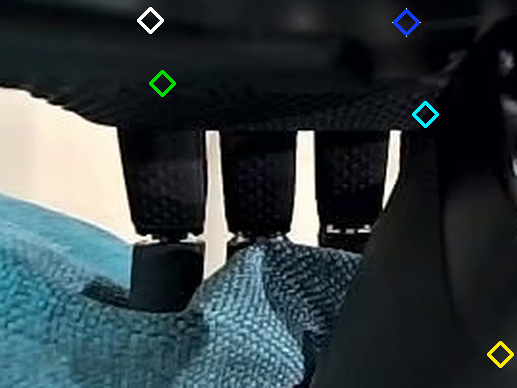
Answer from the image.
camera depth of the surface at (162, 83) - 7.6 cm.
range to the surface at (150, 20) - 6.6 cm.
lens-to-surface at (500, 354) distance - 6.6 cm.
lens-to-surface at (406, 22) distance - 6.2 cm.
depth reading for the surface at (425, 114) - 8.0 cm.
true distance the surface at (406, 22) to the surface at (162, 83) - 3.2 cm.
